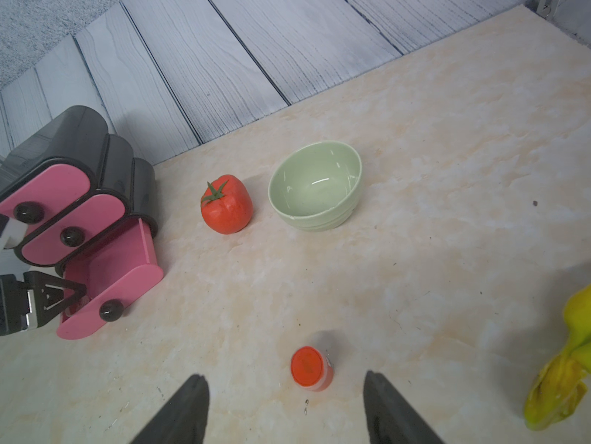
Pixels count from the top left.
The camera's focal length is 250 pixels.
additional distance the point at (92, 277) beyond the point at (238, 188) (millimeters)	85
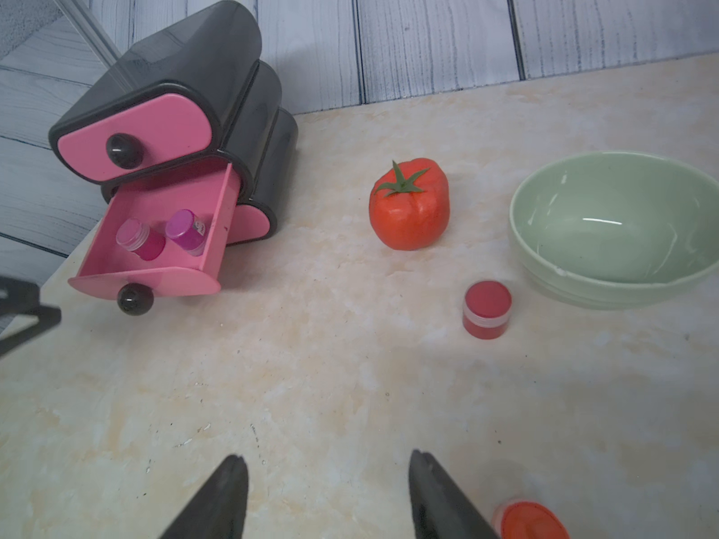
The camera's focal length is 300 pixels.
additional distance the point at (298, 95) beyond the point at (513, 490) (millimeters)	352
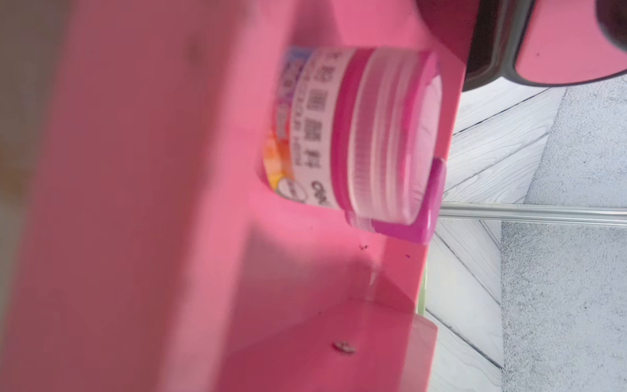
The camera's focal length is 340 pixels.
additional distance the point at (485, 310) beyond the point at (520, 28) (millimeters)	627
